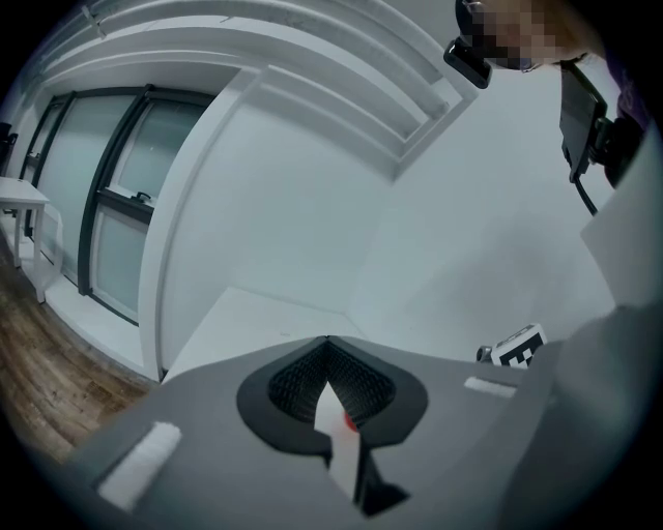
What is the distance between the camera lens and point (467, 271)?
0.388 meters

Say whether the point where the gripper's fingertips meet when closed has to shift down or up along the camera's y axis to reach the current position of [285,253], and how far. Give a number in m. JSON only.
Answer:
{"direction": "up", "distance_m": 0.098}

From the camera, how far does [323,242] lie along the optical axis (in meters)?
0.738

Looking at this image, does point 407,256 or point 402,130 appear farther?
point 402,130

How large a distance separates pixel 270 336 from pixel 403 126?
4.346 ft

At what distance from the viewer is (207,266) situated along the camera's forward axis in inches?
22.90

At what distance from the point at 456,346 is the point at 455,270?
23.3 centimetres

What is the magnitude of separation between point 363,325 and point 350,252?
368 mm

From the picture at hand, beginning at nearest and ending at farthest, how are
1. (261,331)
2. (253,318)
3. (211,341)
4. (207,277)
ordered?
(211,341) → (261,331) → (253,318) → (207,277)

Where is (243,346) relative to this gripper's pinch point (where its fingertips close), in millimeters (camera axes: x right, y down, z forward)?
(-212, 146, 211)

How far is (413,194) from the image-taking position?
2.187 ft

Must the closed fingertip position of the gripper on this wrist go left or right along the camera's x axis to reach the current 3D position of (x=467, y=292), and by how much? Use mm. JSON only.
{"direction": "right", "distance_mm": 403}

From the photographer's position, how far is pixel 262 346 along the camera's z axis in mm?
349

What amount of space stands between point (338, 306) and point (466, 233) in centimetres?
66.5

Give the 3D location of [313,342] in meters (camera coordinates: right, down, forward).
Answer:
(-0.011, 0.053, 0.098)

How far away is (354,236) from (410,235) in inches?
10.80

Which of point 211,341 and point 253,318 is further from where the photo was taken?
point 253,318

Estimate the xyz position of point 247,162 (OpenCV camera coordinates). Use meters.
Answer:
(-0.359, -0.442, 0.565)

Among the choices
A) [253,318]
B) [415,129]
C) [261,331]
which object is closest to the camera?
[261,331]

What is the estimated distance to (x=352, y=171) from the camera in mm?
726

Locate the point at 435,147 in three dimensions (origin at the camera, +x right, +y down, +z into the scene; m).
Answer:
(0.542, -0.592, 0.598)

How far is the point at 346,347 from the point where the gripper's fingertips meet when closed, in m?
0.019

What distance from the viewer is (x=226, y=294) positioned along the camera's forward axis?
0.529m

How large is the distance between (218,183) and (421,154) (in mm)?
1016

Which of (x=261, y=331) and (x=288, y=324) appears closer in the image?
(x=261, y=331)

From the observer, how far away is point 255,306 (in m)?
0.537

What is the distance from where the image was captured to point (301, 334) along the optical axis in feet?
1.570
